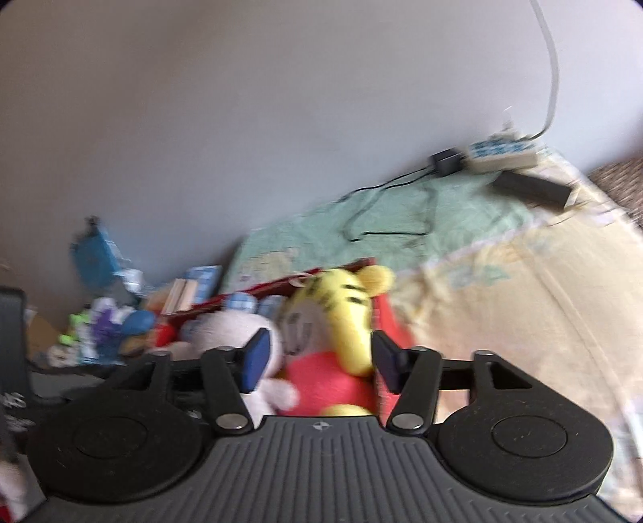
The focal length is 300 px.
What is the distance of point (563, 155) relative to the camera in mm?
570

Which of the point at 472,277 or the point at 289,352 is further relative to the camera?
the point at 472,277

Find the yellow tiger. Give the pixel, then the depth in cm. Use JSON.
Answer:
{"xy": [342, 318], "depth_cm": 22.3}

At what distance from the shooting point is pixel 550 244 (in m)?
0.35

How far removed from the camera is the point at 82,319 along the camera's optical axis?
764 millimetres

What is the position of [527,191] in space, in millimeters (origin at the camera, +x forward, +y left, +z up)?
(434, -365, 124)

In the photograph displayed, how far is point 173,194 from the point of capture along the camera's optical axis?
70.7cm

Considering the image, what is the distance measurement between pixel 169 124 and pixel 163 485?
2.458 feet

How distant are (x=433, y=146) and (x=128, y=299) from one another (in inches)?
35.05

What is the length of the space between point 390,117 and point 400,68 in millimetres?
114

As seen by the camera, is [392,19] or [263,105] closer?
[392,19]

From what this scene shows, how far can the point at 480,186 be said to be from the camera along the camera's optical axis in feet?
1.70

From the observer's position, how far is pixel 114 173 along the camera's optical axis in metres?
0.67

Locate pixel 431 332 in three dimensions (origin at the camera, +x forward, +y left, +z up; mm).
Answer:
(346, -134, -87)

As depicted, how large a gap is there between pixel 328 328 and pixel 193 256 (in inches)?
27.86

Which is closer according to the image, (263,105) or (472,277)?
(472,277)

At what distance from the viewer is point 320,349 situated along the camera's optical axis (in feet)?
0.76

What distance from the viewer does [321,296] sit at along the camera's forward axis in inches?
9.94
